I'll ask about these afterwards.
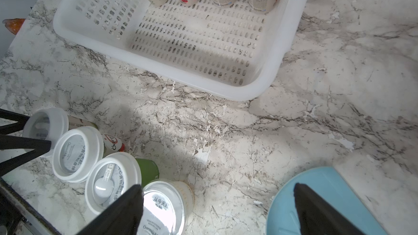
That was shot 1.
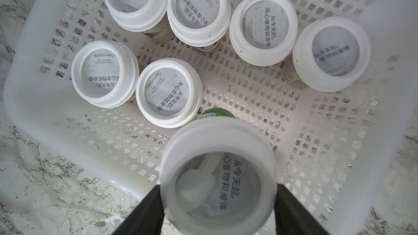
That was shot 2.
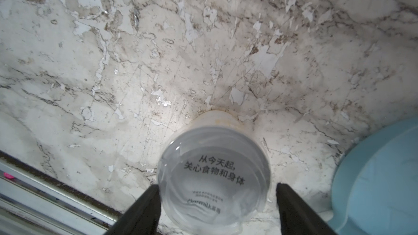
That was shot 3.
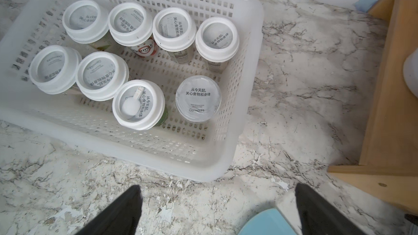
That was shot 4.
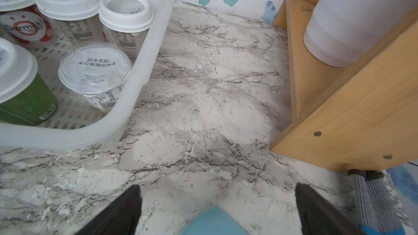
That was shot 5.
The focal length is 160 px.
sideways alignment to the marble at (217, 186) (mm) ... 2 right
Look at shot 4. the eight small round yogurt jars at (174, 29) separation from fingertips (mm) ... 241
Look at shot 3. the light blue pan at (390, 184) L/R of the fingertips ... right
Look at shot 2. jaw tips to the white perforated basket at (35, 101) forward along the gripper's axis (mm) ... 83
